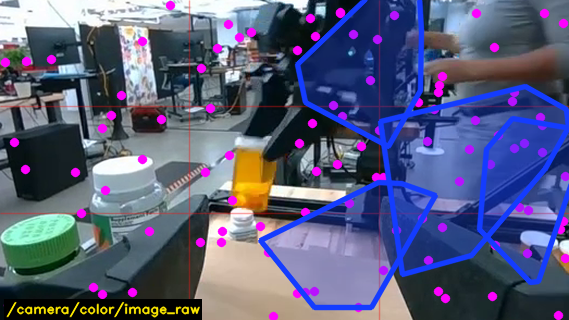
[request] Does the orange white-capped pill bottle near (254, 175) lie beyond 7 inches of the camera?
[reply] yes
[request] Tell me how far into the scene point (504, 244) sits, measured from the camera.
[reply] 25.3 inches
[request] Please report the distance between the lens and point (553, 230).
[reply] 26.2 inches
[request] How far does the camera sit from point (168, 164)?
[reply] 136.5 inches
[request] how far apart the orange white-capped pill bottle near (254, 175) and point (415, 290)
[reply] 9.5 inches
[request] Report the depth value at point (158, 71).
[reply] 206.8 inches
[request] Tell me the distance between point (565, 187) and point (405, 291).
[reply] 120.1 inches
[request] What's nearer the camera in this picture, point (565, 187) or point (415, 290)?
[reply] point (415, 290)
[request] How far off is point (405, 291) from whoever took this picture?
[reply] 3.7 inches
